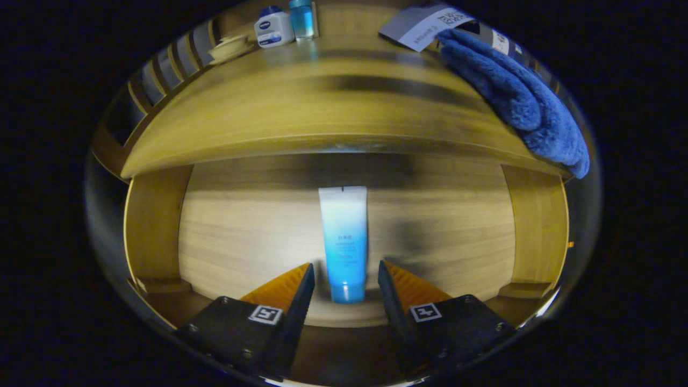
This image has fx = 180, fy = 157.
For this image, determine the depth of the wooden drawer at column 226, row 237. Use cm.
~17.1 cm
does the camera sit more than 10 cm from the spot at pixel column 233, row 259
yep
Is it more than 9 cm from the camera to the spot at pixel column 229, row 243?
yep
Measure the spot at pixel column 229, row 243 to the wooden drawer at column 226, row 237, straight line. Use cm.
~1.0 cm
